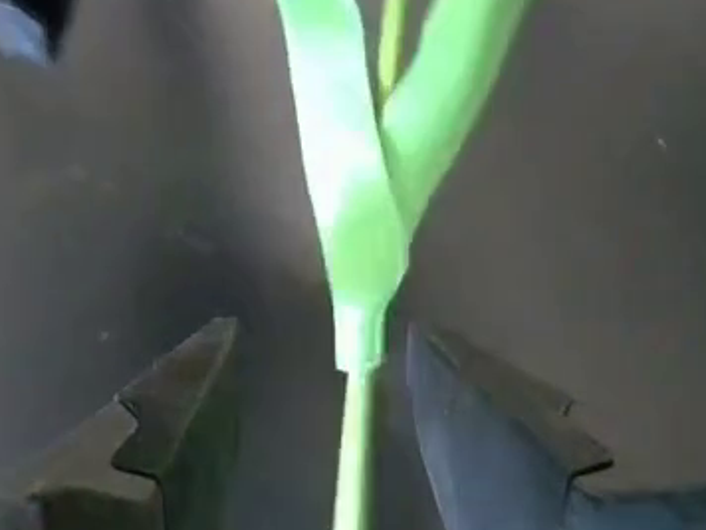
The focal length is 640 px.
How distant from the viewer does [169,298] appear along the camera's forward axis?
0.256 metres

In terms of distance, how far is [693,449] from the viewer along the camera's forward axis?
0.227 metres

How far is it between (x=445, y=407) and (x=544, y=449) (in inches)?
0.95

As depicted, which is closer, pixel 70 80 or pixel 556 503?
pixel 556 503

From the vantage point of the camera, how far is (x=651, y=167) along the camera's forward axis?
26.8 cm

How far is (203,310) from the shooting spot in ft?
0.831

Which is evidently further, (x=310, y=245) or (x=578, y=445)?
(x=310, y=245)

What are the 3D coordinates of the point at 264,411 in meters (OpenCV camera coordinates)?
(-0.033, 0.054, 0.237)

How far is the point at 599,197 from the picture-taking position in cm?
26.4

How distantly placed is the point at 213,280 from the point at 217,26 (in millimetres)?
136

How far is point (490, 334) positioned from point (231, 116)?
0.148m

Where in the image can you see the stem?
[353, 475]

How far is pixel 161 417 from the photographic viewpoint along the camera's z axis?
0.222 ft

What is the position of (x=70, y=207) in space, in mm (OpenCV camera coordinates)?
(-127, -26, 275)

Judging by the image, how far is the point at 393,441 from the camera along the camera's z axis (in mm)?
232

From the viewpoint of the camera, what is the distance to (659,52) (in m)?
0.290

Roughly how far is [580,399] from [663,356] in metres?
0.034
